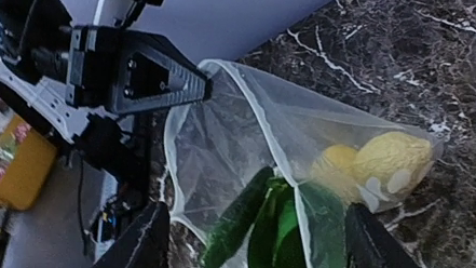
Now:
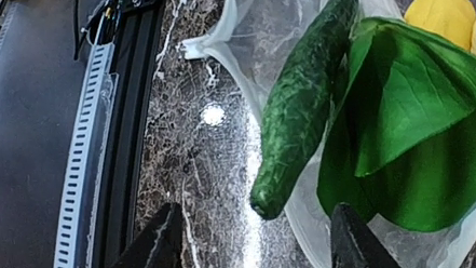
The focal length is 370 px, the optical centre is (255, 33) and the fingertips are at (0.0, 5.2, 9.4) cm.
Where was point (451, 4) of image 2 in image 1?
[335, 154]
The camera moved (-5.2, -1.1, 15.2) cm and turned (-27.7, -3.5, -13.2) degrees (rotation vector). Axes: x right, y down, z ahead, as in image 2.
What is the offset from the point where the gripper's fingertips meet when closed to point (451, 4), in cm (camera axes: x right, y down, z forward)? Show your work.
Match in image 1: (335, 154)
Lens distortion: too large to triangulate
Depth by eye ≈ 26.0 cm
Right of the camera ≈ 15.3 cm
Down from the camera ≈ -2.2 cm
Offset = (right, down, depth) - fingertips = (15.3, -2.2, 26.0) - (0.0, 5.2, 9.4) = (15.3, -7.4, 16.6) cm
Between the fingers? no
